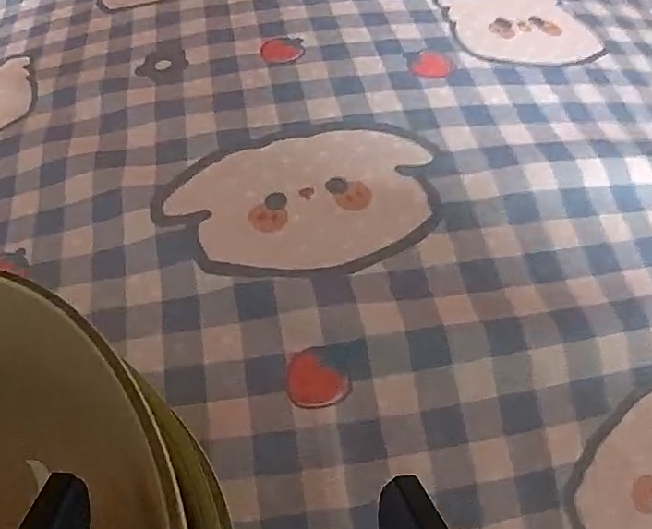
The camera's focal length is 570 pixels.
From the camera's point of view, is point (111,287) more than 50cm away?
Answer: No.
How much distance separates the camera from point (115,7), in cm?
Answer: Roughly 32.5cm.
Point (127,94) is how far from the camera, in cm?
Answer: Roughly 27.5cm.
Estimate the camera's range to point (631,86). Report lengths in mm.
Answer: Roughly 286mm.
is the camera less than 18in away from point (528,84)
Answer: Yes.
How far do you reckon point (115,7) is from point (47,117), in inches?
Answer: Roughly 4.1in.
